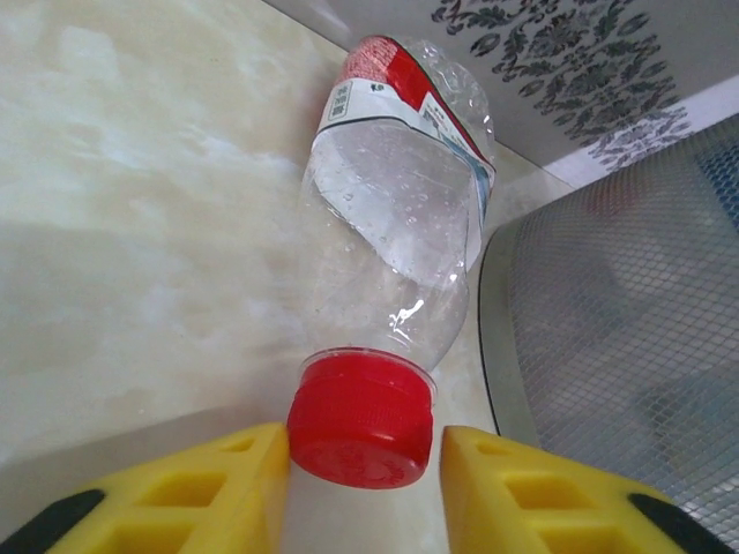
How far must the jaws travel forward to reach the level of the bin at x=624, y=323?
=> The bin at x=624, y=323 is 77 mm ahead.
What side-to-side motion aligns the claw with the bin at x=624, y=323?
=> Looks like 97 mm right.
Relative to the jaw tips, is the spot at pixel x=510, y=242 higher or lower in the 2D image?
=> The spot at pixel x=510, y=242 is higher in the 2D image.
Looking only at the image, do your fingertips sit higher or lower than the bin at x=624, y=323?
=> The fingertips are lower in the image.
